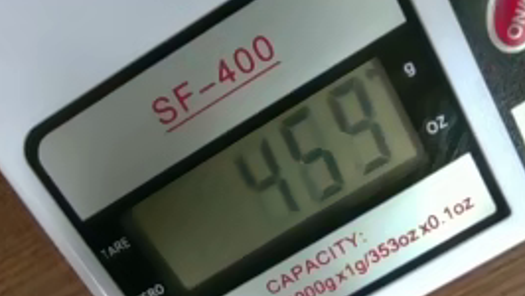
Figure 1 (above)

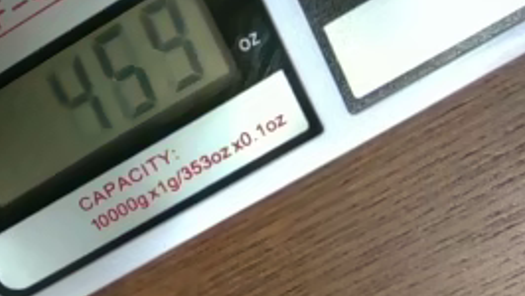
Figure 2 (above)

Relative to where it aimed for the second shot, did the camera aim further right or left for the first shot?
left
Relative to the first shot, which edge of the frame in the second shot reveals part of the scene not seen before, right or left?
right
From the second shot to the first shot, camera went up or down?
up
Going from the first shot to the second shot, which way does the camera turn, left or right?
right
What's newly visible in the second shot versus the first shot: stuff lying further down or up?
down
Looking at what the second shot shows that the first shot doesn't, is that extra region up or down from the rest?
down
